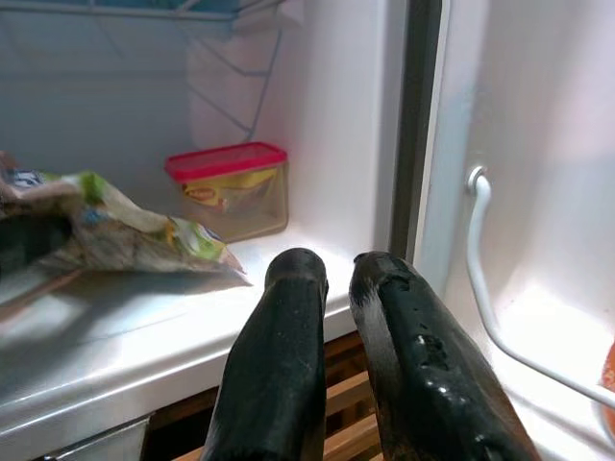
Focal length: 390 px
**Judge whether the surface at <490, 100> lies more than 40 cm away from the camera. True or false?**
false

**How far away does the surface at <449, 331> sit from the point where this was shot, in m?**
0.064 m

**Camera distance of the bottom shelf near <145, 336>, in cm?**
22.4 cm

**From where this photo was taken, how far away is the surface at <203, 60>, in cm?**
38.5 cm

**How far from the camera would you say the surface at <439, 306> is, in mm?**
70 mm

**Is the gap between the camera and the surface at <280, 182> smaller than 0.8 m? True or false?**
true

